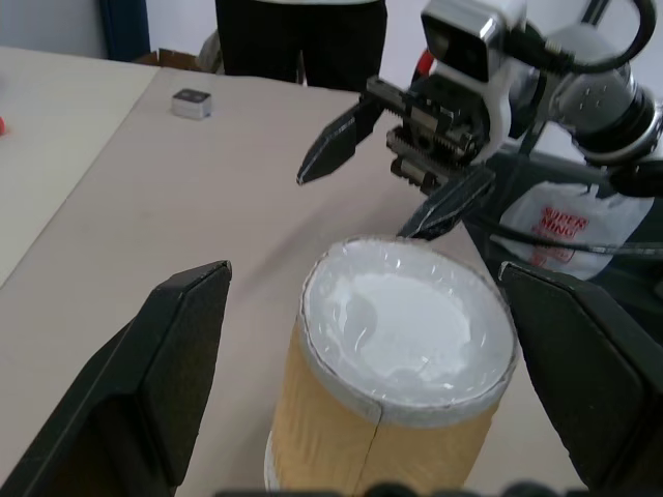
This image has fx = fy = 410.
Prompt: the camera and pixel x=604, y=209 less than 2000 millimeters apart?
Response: yes

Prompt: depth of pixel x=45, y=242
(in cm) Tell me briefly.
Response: From the lens, pixel x=45, y=242 is about 30.7 centimeters away.

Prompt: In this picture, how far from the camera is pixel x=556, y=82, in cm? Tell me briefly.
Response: The camera sees pixel x=556, y=82 at a depth of 26.9 centimeters.

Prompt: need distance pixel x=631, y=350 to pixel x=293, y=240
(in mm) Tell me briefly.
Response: As the crow flies, pixel x=631, y=350 to pixel x=293, y=240 is 304 millimeters.

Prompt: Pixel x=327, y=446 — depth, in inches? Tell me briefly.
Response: Pixel x=327, y=446 is at a depth of 4.3 inches.

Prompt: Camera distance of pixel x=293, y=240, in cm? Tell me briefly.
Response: The estimated depth of pixel x=293, y=240 from the camera is 35.5 centimeters.

